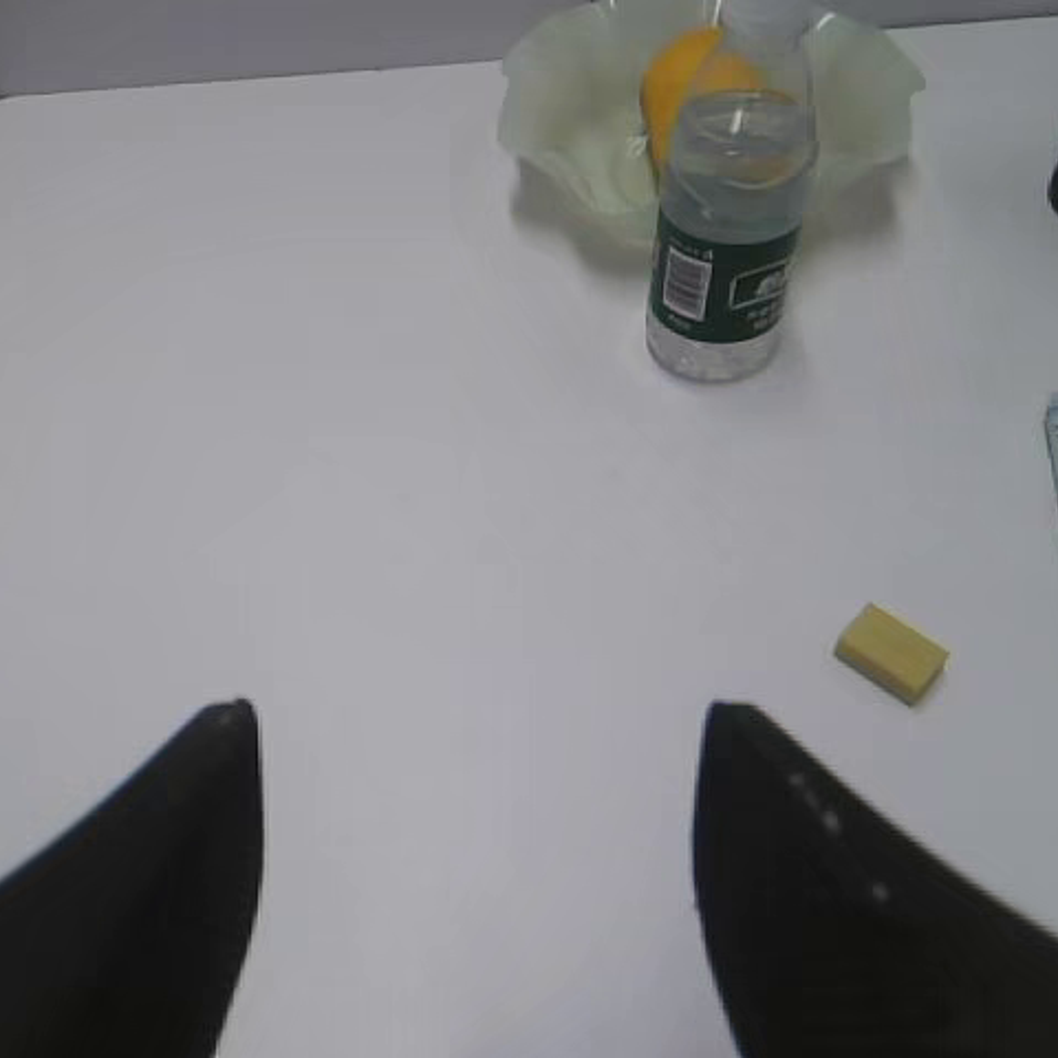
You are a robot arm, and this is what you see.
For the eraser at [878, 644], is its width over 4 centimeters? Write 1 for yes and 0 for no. 0
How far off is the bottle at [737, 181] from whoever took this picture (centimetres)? around 41.4 centimeters
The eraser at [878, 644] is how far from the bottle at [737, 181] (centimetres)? around 17.9 centimeters
